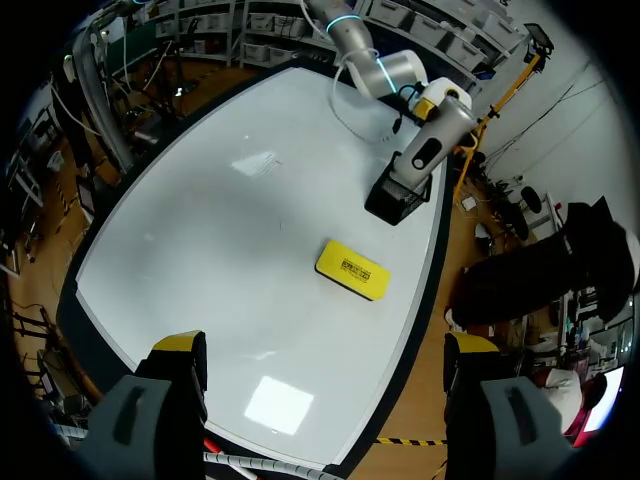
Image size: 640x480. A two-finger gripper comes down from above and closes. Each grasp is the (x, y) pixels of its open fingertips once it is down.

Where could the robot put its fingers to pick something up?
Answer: [[334, 295], [369, 257]]

